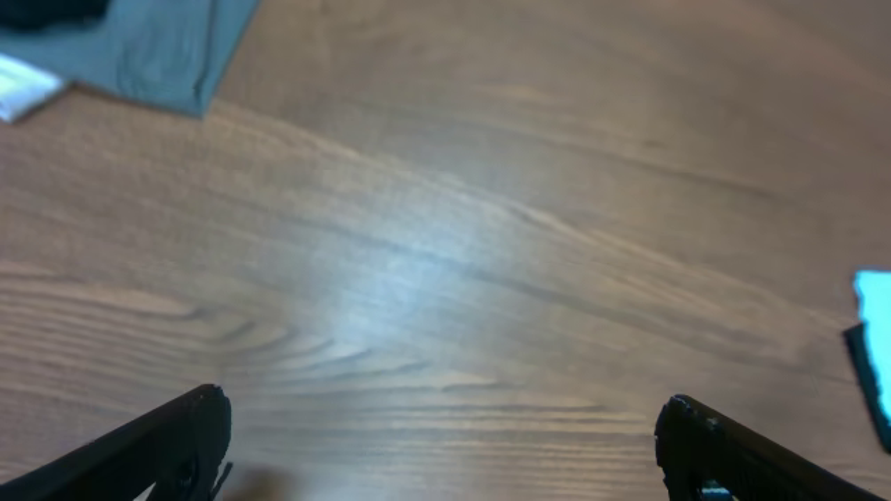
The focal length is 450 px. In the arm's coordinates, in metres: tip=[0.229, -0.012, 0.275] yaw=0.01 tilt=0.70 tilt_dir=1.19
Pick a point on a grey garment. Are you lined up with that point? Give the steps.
Grey garment: at (169, 49)
Where the gripper would land if lowered straight down: (335, 352)
Error right in the image ≈ -0.133 m
Error up in the image ≈ 0.215 m
Image right, in the arm's axes = (cos(yaw), sin(yaw)) = (cos(0.01), sin(0.01)) = (1.000, 0.010)
Image up, in the arm's axes = (-sin(yaw), cos(yaw)) = (-0.010, 1.000)
Move = error right × image right + error up × image up = -0.133 × (1.000, 0.010) + 0.215 × (-0.010, 1.000) = (-0.135, 0.214) m
Target = tip + move = (0.229, -0.012) + (-0.135, 0.214) = (0.094, 0.202) m
Length of the move = √((-0.135)² + 0.214²) = 0.253 m
Lined up (within 0.02 m)? 0.253 ≥ 0.02, so no
